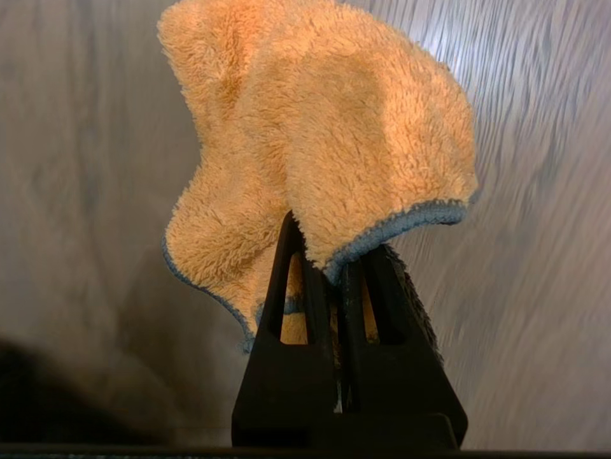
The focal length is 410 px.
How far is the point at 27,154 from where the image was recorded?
37.6cm

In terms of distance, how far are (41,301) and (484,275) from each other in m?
0.470

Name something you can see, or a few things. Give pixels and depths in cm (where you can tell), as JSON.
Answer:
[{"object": "floor", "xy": [11, 191], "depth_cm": 39.3}, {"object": "blue-hemmed cloth", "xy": [323, 127]}]

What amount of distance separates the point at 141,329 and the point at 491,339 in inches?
14.75

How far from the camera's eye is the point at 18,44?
0.334m

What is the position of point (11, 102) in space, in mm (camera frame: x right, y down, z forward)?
(-263, -113, 356)

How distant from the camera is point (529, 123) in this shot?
331 mm

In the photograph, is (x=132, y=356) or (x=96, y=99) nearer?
(x=96, y=99)

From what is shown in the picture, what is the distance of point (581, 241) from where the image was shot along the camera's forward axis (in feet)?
1.216

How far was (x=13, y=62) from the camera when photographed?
341 millimetres

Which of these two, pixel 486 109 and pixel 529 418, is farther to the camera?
pixel 529 418

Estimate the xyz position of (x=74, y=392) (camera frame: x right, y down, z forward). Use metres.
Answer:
(-0.292, 0.205, 0.503)

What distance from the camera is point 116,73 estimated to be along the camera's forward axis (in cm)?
34.0

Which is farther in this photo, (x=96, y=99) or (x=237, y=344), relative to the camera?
(x=237, y=344)

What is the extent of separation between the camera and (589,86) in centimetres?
31.8

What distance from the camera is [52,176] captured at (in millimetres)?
384

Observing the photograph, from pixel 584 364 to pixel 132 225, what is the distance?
0.482 meters

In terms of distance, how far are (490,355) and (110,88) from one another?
17.53 inches
